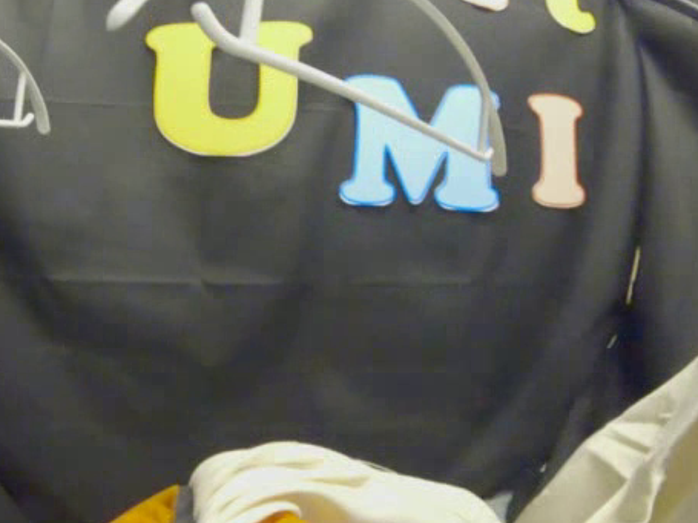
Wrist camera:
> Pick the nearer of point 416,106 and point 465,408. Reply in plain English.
Point 416,106 sits closer.
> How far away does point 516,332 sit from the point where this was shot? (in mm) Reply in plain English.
1189 mm or so.
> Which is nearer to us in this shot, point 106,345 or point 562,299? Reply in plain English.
The closer one is point 106,345.
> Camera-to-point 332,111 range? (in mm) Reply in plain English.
I'd estimate 948 mm.
